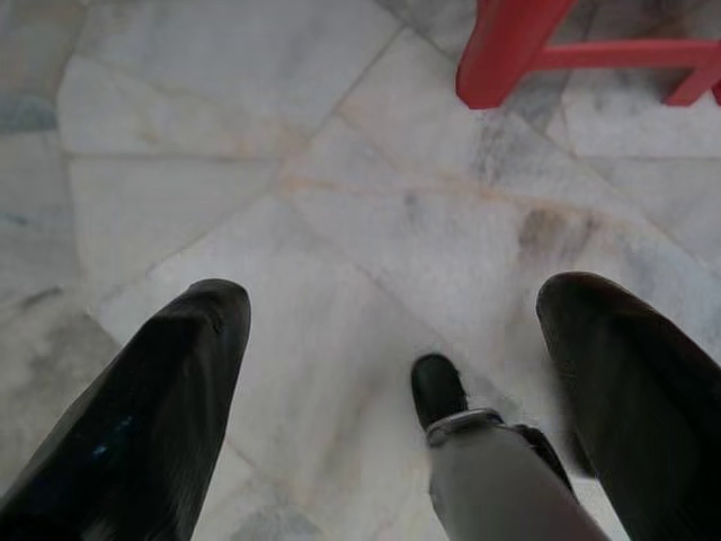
Input: how far away is the surface at <268, 237> from the camera in this shot
Tell me briefly.
Output: About 66.8 centimetres.
Input: I'd like to know the distance between the surface at <581, 400> and the surface at <355, 364>. Tell me briefly.
Output: The distance is about 57.6 centimetres.
Input: How far is it from the surface at <268, 237> over to the surface at <144, 337>? Tell me briefly.
Output: 61.0 centimetres
Input: The surface at <190, 360> vs the surface at <81, 375>: is the first one nearer the camera?
Output: Yes.
Input: What's the distance to the surface at <581, 400> from the camera position? Tell me briefly.
Output: About 8.7 centimetres from the camera.
Input: distance from camera to the surface at <355, 364>? Tell me briefly.
Output: It's 65.1 centimetres away.
Input: Measure how much further back the surface at <317, 330> is relative to the surface at <144, 337>. Tell me briefly.
Output: Looks like 58.7 centimetres.
